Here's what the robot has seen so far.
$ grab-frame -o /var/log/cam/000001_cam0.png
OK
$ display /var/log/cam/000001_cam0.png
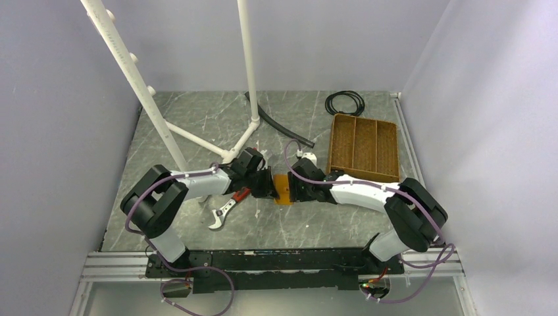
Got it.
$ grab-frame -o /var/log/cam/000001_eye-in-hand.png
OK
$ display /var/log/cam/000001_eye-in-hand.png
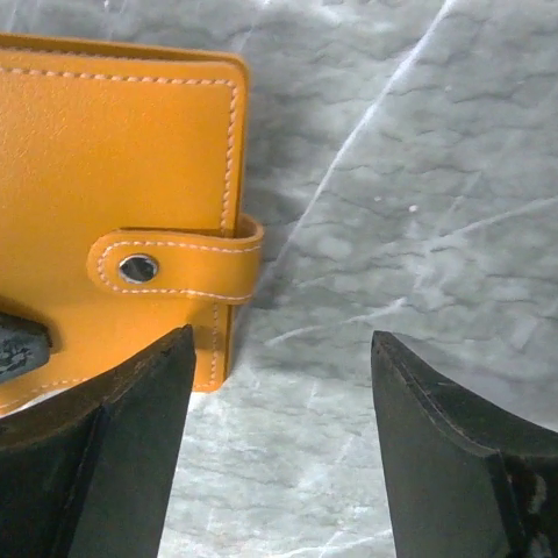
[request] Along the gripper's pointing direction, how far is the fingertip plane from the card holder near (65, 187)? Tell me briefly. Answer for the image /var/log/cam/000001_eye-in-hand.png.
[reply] 0.7 cm forward.
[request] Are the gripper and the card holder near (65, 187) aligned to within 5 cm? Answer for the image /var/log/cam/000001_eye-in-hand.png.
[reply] No
